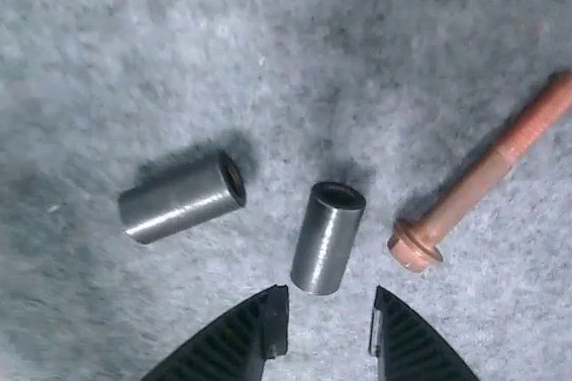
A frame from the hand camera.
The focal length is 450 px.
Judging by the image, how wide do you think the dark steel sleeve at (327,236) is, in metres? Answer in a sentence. The real-world width of the dark steel sleeve at (327,236) is close to 0.017 m.
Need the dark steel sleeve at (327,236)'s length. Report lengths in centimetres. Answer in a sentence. The span of the dark steel sleeve at (327,236) along its longest direction is 3.7 cm.
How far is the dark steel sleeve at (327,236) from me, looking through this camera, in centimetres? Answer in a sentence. The dark steel sleeve at (327,236) is at a depth of 14.1 cm.
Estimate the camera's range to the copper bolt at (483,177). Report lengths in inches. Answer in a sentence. The distance between the lens and the copper bolt at (483,177) is 5.6 in.
